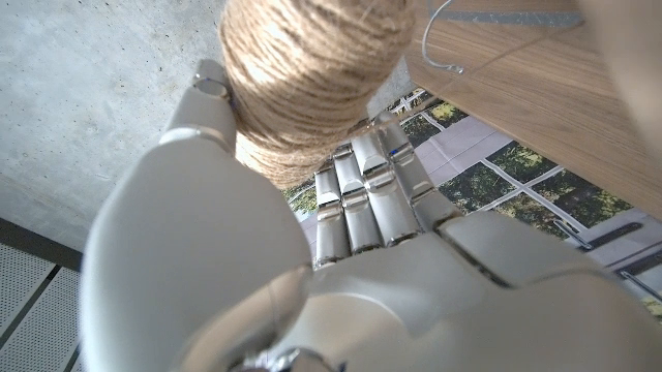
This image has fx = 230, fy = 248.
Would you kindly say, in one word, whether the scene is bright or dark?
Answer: Bright
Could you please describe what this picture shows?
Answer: A silver robotic hand is holding a roll of brown twine, with a wooden surface, a grey concrete-like surface and a printed picture of greenery behind it.
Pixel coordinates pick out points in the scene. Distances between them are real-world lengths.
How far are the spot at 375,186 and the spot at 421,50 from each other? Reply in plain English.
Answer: Straight-line distance, the spot at 375,186 to the spot at 421,50: 0.786 metres.
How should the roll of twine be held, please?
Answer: Firmly, around its wound sides.
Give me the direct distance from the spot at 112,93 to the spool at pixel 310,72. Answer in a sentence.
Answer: As the crow flies, the spot at 112,93 to the spool at pixel 310,72 is 0.978 metres.
